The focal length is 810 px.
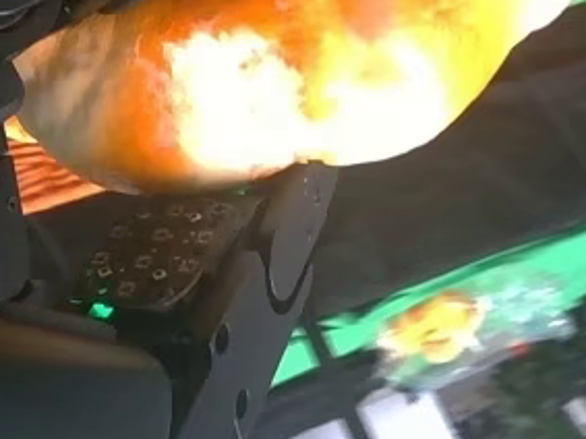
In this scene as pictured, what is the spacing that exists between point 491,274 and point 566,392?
0.31m

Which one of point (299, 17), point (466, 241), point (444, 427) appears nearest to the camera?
point (299, 17)

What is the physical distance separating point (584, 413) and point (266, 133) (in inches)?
49.42

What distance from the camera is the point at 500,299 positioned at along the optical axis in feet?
3.59

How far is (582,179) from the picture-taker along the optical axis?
111.5cm

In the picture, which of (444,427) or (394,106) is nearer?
(394,106)

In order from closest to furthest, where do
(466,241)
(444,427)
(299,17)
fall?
(299,17)
(466,241)
(444,427)

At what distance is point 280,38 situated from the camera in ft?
0.33

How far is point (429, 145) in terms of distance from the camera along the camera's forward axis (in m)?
1.09

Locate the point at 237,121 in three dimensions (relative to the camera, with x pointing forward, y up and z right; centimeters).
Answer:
(10.5, 1.3, -0.7)

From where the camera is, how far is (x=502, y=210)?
1072 mm

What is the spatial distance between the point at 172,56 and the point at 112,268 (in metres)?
0.03

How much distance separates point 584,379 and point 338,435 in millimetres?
606

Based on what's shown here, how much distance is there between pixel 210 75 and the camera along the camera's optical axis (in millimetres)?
100

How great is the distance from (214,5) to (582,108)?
113.8cm

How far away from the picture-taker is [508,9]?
0.10 meters

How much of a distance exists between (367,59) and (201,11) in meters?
0.02

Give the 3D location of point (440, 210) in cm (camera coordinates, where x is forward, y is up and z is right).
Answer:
(105.2, 1.3, 18.1)

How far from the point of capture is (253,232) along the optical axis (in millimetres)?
111

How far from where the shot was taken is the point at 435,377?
121.0 centimetres

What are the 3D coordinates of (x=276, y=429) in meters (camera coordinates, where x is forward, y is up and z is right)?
(1.345, -0.343, -0.031)
